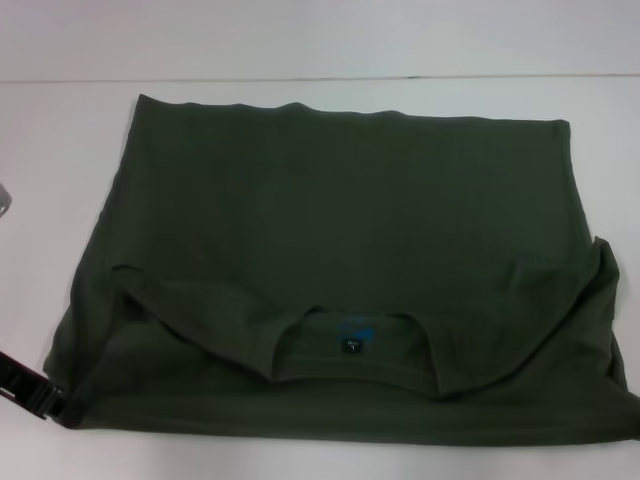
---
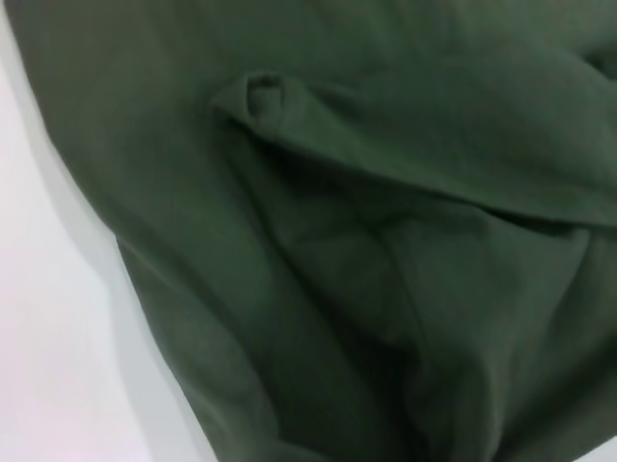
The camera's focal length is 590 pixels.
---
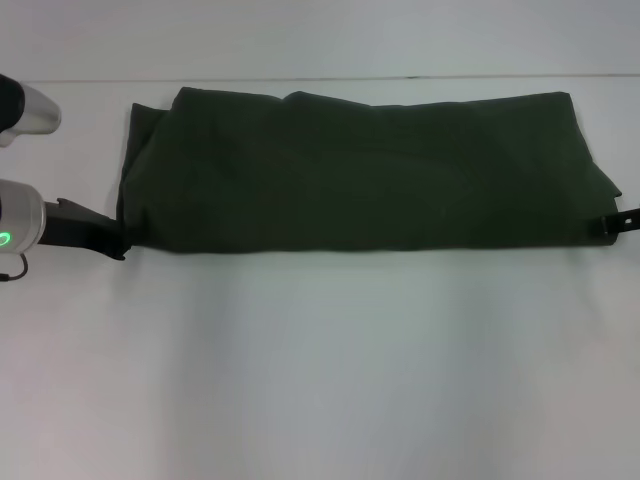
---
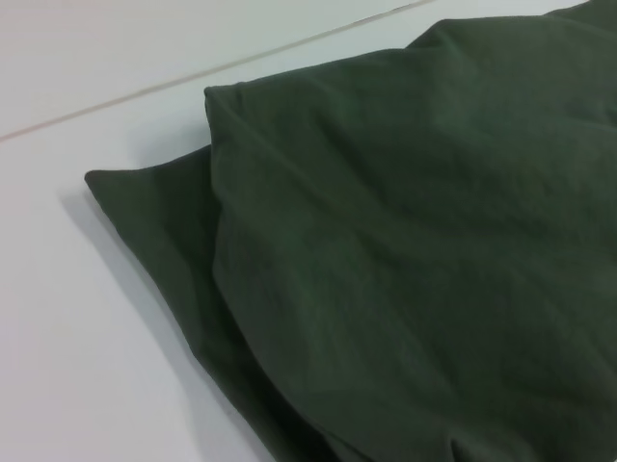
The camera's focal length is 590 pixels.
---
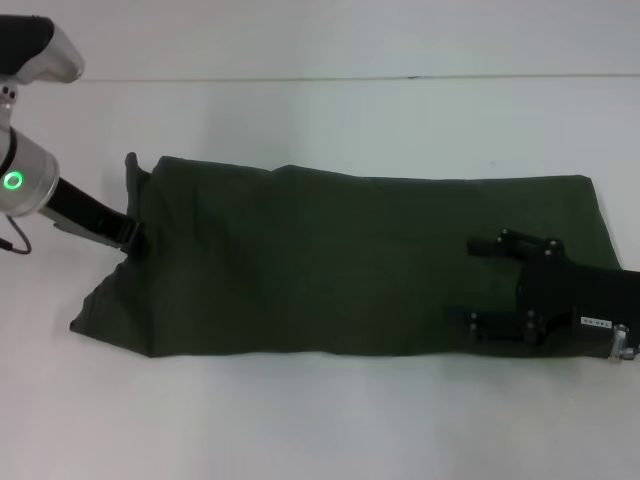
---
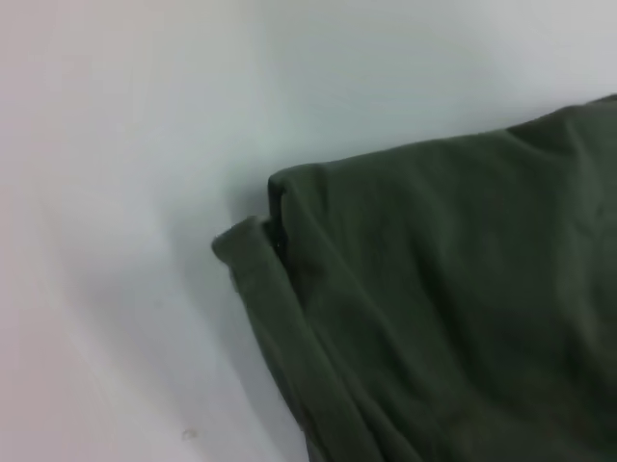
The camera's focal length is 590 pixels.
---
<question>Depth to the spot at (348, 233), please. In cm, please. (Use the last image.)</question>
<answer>22.0cm.</answer>
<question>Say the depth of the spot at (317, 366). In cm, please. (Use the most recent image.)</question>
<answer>20.2cm.</answer>
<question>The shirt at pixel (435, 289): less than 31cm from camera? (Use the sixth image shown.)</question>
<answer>Yes.</answer>
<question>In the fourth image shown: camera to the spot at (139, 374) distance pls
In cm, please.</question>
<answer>22.1cm.</answer>
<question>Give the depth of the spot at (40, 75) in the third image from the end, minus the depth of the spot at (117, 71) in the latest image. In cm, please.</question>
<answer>8.0cm.</answer>
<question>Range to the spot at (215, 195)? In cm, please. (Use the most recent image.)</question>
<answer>23.3cm.</answer>
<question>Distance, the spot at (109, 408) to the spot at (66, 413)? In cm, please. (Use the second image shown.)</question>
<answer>1.2cm.</answer>
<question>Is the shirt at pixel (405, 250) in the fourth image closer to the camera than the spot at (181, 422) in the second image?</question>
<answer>No.</answer>
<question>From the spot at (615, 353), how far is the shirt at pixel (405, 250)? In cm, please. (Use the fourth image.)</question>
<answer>8.7cm.</answer>
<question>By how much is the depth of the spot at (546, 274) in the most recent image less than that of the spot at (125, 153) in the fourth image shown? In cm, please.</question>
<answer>6.0cm.</answer>
